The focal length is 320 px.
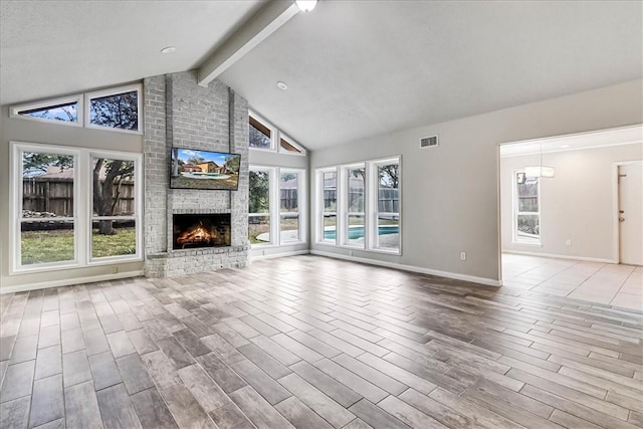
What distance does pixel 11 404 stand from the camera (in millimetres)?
2053

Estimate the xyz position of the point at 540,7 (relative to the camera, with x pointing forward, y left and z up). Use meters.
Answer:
(3.20, -2.20, 2.08)

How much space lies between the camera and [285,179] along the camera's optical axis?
8125 millimetres

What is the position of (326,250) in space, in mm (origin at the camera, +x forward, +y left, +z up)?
(8047, -114, -914)

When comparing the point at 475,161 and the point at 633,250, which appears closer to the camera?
the point at 475,161

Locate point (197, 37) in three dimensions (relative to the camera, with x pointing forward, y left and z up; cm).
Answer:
(444, 173, 247)

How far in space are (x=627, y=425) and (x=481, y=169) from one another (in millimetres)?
3866

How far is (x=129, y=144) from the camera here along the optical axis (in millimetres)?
5637

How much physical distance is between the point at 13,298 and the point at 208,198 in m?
3.20

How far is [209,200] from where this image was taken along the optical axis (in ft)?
21.1

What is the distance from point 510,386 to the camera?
222cm

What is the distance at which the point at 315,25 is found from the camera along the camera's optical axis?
431cm

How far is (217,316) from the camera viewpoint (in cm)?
365

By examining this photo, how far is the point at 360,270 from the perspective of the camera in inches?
243

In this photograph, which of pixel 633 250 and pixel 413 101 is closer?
pixel 413 101

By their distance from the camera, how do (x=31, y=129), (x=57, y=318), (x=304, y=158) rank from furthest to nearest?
(x=304, y=158) → (x=31, y=129) → (x=57, y=318)

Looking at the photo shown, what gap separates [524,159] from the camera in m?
8.14

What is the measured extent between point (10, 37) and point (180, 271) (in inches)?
157

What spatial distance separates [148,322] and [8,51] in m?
3.06

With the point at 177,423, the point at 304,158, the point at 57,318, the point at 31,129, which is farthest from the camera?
the point at 304,158

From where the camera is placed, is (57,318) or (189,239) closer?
(57,318)

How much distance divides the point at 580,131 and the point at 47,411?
19.5 ft

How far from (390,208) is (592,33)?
161 inches
